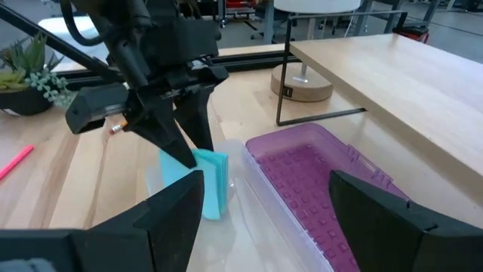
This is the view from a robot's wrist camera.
Quick one: fingertip distance to the thin pink stick, in mm? -> Approx. 420 mm
